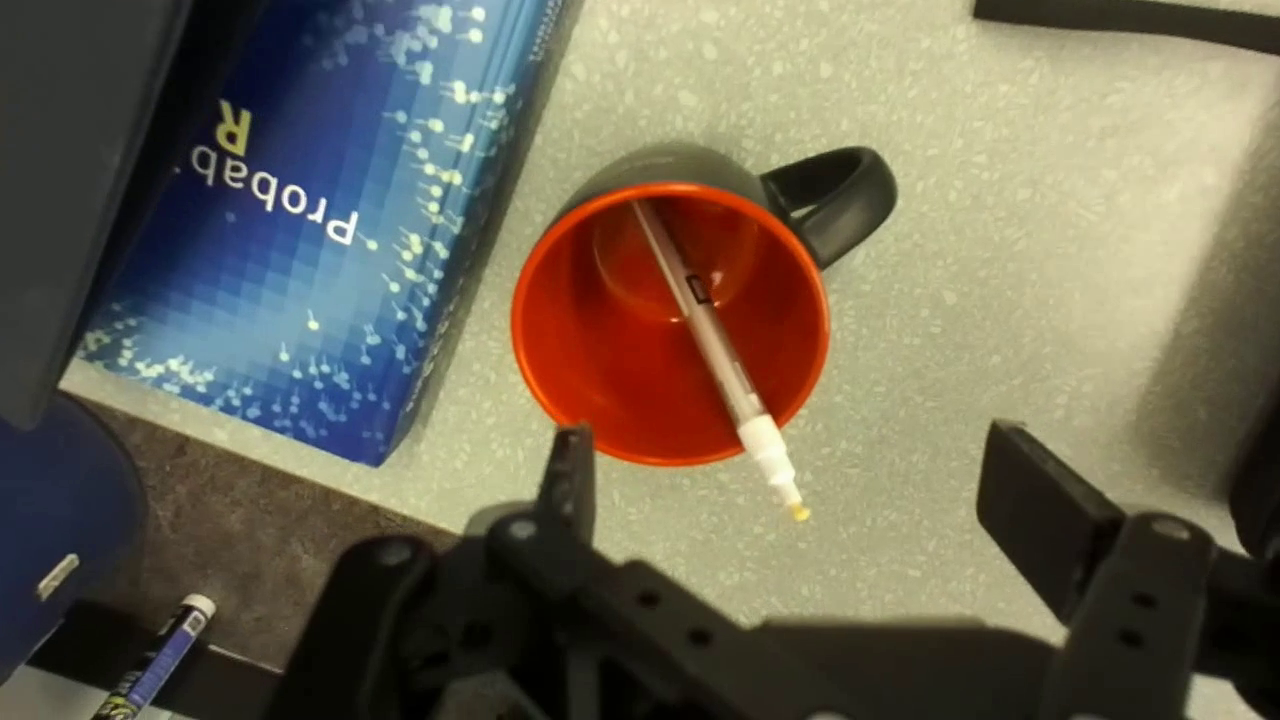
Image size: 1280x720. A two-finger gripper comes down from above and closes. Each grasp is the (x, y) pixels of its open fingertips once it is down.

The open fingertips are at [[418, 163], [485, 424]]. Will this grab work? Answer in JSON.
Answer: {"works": false, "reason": "misses"}

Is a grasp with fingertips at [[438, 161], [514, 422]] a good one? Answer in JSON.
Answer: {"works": false, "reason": "slips"}

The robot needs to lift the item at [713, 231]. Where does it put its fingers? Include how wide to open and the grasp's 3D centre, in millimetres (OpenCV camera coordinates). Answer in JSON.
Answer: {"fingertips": [[568, 153], [600, 420]], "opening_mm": 90, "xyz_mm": [-18, -20, 227]}

